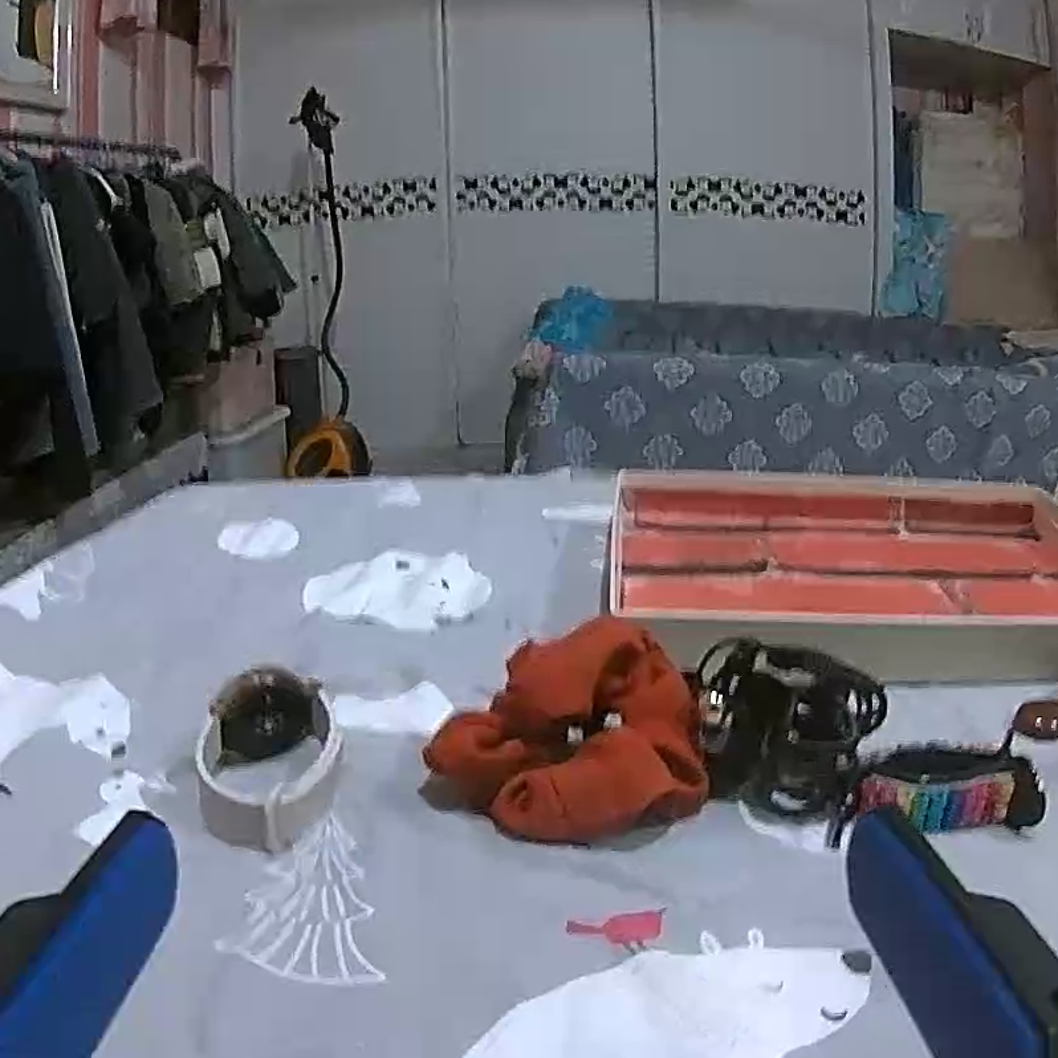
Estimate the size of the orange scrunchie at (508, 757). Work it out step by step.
True size: about 9.3 cm
Edge pixels: (437, 773), (695, 702)
Apparent size = sqrt((695 - 437)^2 + (773 - 702)^2) = 268 px
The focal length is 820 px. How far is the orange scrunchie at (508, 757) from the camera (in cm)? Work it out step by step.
Distance = focal length * true size / apparent size = 820 * 9.3 / 268 = 28.5 cm
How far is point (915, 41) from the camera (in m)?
2.82
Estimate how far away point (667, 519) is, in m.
0.57
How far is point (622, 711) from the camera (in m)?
0.28
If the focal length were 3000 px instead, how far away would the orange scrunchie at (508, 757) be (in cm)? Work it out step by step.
Distance = focal length * true size / apparent size = 3000 * 9.3 / 268 = 104.1 cm
